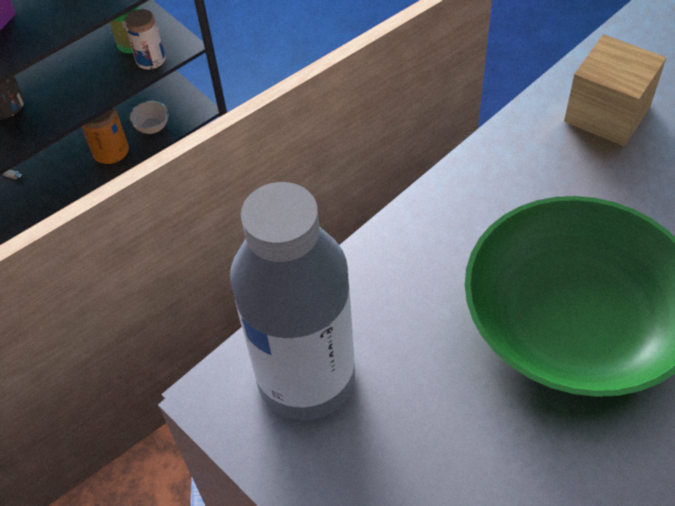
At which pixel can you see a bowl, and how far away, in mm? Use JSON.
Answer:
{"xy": [577, 295], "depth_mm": 483}

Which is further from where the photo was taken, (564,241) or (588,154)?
(588,154)

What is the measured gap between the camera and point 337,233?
1.461 metres

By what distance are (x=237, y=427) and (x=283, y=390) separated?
4.0cm

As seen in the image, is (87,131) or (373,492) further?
(87,131)

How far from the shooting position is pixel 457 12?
4.219ft

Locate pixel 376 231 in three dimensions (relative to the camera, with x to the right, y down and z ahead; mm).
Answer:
(22, -12, 519)

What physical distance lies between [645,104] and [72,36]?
1.308 m

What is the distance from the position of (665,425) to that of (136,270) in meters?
0.861

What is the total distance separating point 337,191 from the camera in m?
1.385

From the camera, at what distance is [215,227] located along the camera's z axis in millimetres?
1243

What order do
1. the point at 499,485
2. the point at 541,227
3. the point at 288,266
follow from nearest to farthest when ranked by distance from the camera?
the point at 288,266 < the point at 499,485 < the point at 541,227

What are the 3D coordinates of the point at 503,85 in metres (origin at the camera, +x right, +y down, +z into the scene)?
(0.417, -0.421, 2.306)

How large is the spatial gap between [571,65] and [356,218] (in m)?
0.894

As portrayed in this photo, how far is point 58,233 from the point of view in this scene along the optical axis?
3.465ft

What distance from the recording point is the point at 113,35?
1.911m

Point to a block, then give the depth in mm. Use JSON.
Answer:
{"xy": [613, 89], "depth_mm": 520}

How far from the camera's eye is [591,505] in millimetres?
422

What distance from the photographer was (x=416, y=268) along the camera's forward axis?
503mm
